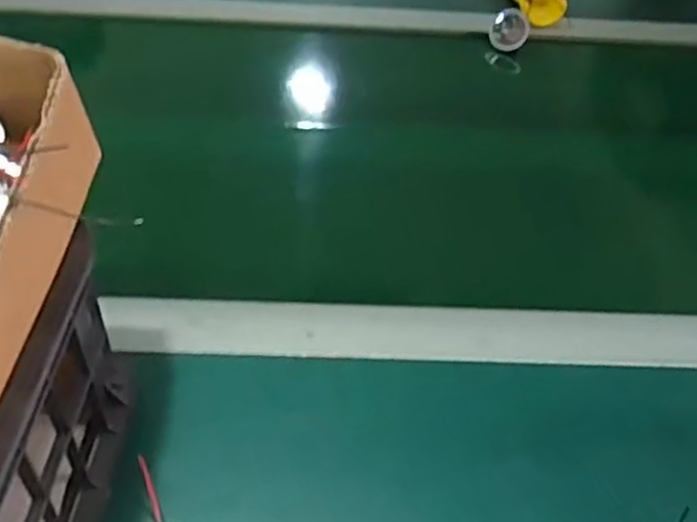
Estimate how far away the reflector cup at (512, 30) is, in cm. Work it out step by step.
Endpoints: (510, 7), (510, 53)
True size ≈ 5.1 cm
Size in pixels = 53 − 7 = 46 px
Focal length ≈ 710 px
Depth = focal length × true size / size in pixels = 710 × 5.1 / 46 = 78.7 cm
